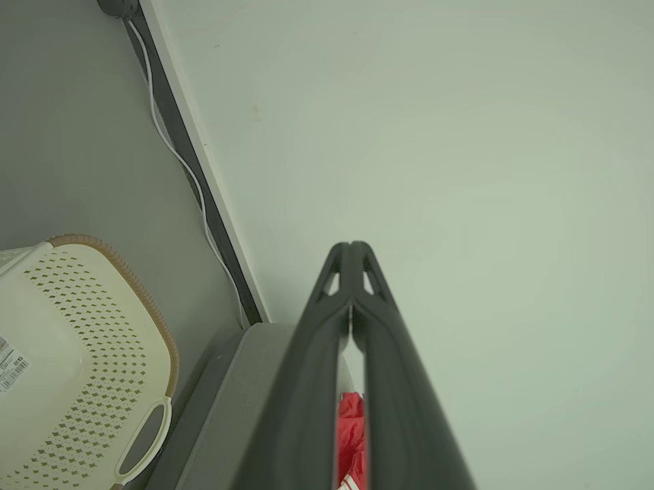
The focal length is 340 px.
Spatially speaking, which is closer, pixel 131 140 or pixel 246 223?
pixel 131 140

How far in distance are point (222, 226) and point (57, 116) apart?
35.5 centimetres

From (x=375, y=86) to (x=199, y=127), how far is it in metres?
0.32

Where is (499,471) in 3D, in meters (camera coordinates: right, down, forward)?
(0.663, 0.874, 1.255)

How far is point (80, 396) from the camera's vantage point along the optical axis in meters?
0.45

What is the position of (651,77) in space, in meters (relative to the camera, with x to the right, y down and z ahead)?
(0.436, -0.225, 0.407)

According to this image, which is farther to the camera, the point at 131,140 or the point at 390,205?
the point at 390,205

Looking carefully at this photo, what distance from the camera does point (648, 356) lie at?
714mm

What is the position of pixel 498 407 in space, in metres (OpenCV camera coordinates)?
(0.503, 0.477, 0.965)

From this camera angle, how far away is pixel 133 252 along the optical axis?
543mm

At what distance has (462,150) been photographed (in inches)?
20.82

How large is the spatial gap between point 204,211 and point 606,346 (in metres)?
0.94

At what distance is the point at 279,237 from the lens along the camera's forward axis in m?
0.73

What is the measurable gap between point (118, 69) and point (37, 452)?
0.53 metres

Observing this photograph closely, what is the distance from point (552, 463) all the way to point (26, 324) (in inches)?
59.48

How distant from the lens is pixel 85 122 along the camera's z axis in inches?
17.92

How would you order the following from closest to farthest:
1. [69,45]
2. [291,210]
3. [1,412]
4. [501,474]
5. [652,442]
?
[1,412] → [69,45] → [291,210] → [652,442] → [501,474]

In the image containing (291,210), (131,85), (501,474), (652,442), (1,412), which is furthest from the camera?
(501,474)

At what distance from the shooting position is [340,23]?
45.3 cm

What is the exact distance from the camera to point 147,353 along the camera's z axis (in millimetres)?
451

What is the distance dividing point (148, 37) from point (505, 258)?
0.73m

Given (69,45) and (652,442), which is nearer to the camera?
(69,45)

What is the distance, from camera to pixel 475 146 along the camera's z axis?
1.706 feet
